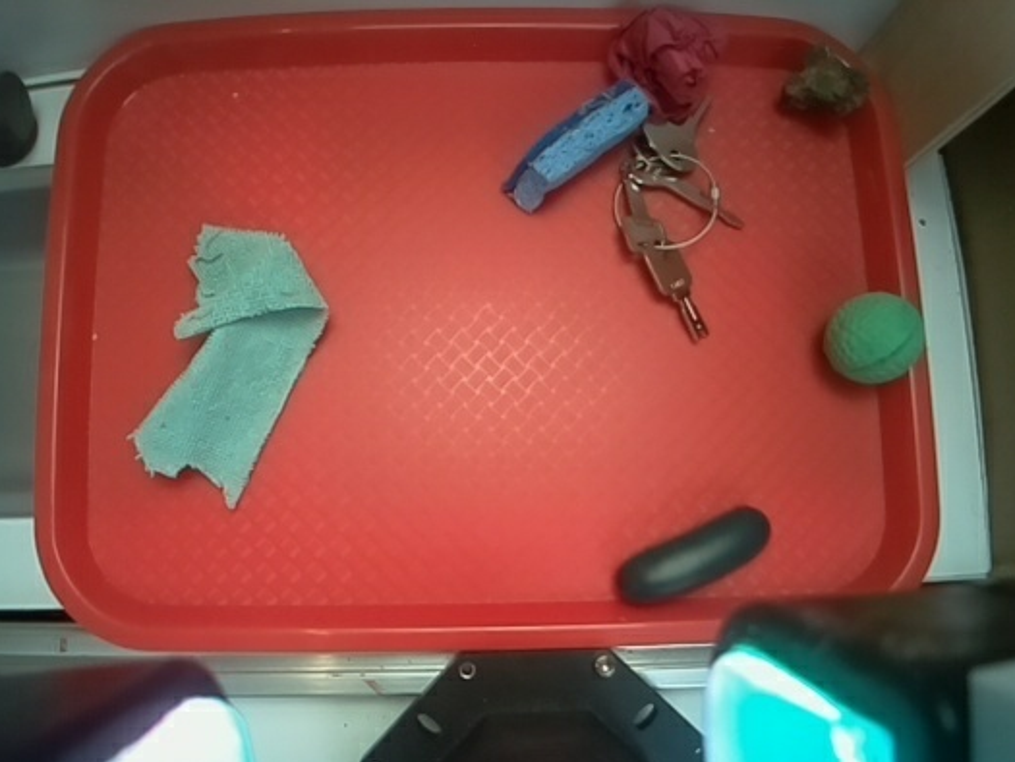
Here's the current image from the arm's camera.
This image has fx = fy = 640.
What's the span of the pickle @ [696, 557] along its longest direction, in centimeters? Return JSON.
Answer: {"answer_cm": 7.6}
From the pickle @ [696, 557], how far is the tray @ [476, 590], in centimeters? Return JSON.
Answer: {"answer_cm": 10.1}
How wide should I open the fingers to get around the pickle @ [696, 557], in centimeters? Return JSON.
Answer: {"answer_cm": 2.5}
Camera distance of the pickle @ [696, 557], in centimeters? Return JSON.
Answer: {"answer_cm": 28.1}
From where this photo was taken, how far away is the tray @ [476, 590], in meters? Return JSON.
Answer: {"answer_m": 0.301}
